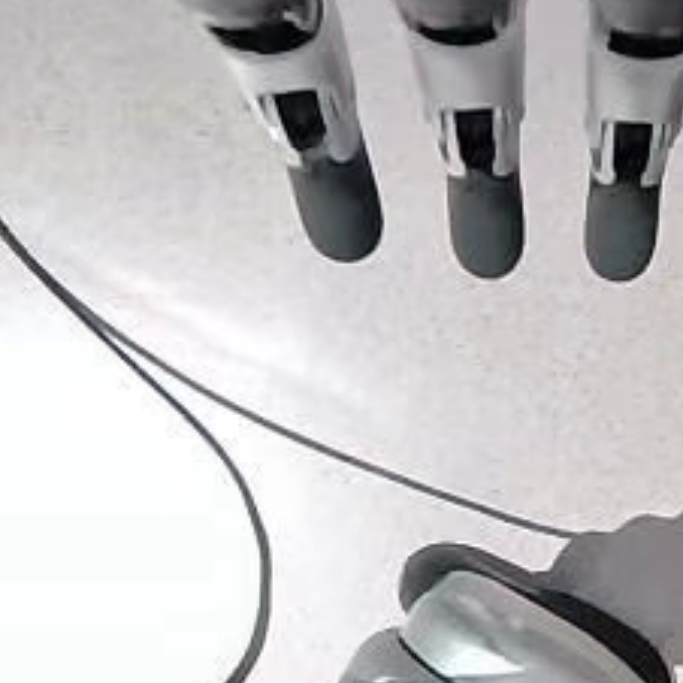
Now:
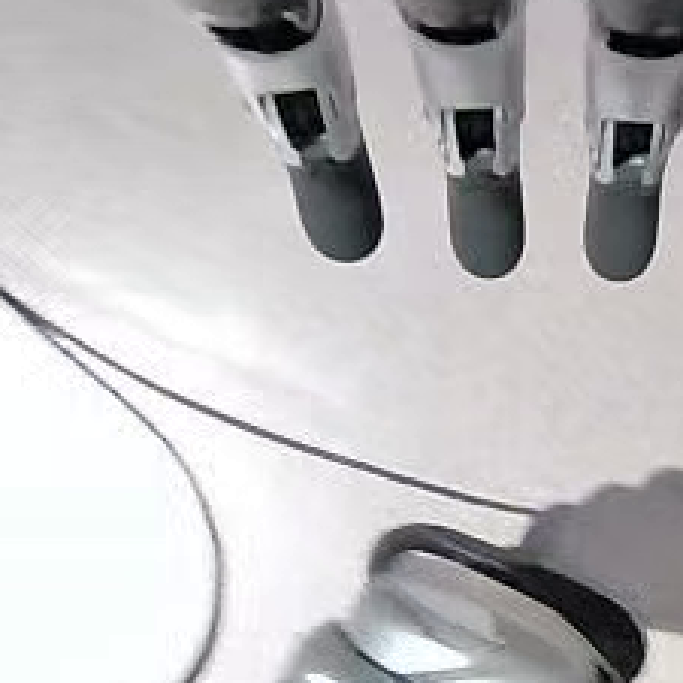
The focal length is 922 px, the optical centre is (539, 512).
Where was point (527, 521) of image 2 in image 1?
[562, 546]
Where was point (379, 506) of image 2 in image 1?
[419, 523]
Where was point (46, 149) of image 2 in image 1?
[115, 159]
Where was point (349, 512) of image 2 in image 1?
[390, 527]
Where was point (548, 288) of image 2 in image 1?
[594, 318]
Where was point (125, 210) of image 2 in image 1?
[187, 221]
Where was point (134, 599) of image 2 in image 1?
[170, 603]
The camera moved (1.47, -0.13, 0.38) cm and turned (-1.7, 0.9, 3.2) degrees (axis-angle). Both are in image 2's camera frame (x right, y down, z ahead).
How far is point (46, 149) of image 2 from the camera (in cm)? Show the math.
In image 1: (115, 159)
Lens distortion: too large to triangulate
Estimated depth ≈ 63.8 cm
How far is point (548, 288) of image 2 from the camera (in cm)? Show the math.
In image 1: (594, 318)
Lens distortion: small
With the camera's turn undone = (594, 318) rotated by (1.7, -0.9, -3.2) degrees = (568, 287)
Shift in x = 568 − 548 = 20 px
Pixels from centre = 568 − 539 = 29 px
Depth = (focal length × move right − pixels from centre × move ahead) / shift = (922 × 1.47 − 29 × 0.38) / 20 = (1355.34 − 11.02) / 20 = 1344.32 / 20 = 67.2 cm
